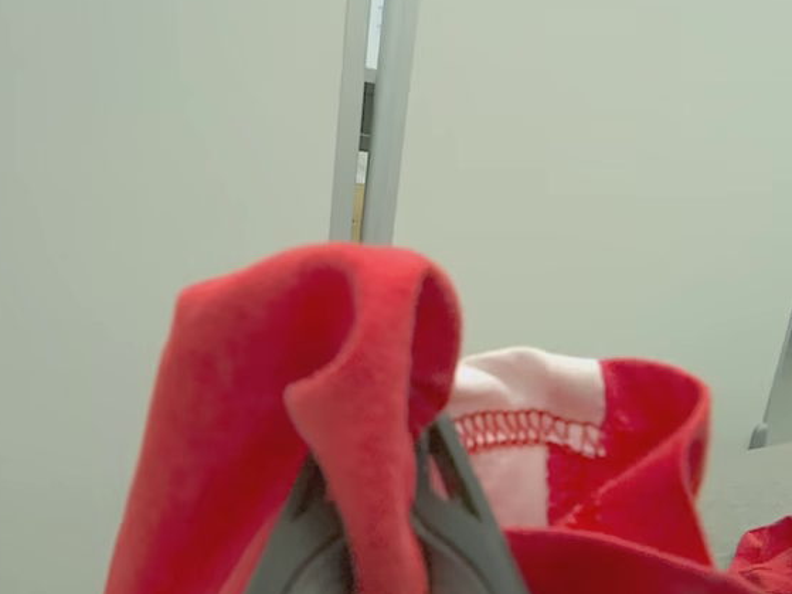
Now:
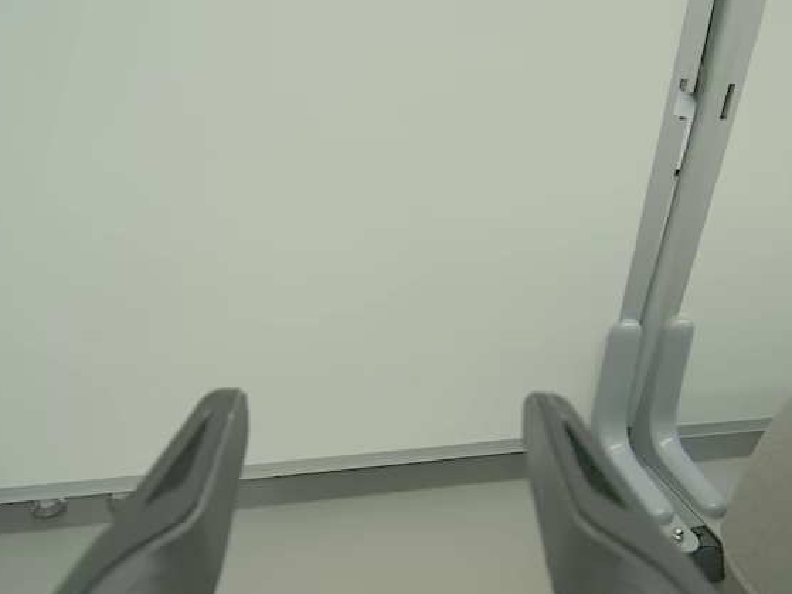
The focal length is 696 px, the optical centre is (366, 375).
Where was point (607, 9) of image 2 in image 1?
[254, 239]
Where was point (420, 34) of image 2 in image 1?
[81, 260]
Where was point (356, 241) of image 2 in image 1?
[29, 449]
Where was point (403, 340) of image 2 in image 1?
[90, 542]
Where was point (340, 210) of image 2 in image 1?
[10, 420]
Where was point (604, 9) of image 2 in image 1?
[252, 239]
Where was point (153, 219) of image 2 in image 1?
out of view
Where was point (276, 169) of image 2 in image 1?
out of view
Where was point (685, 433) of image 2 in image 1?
out of view
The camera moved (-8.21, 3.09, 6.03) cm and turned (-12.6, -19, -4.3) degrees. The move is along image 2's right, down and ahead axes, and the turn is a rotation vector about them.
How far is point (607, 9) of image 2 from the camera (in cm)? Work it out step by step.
Same point in image 1: (254, 239)
Lens distortion: small
Corrected for the turn = (254, 239) rotated by (12.6, 19, 4.3) degrees = (506, 68)
Shift in x = 506 - 607 = -101 px
Pixels from centre = 506 - 366 = 140 px
Depth = (focal length * move right - pixels from centre * move ahead) / shift = (696 * (-8.21) - 140 * 6.03) / (-101) = (-5714.16 - 844.2) / (-101) = -6558.36 / (-101) = 64.9 cm
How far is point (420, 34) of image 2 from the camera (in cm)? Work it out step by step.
Same point in image 1: (81, 260)
Lens distortion: small
Corrected for the turn = (81, 260) rotated by (12.6, 19, 4.3) degrees = (332, 95)
Shift in x = 332 - 420 = -88 px
Pixels from centre = 332 - 366 = -34 px
Depth = (focal length * move right - pixels from centre * move ahead) / shift = (696 * (-8.21) - (-34) * 6.03) / (-88) = (-5714.16 - (-205.02)) / (-88) = -5509.14 / (-88) = 62.6 cm
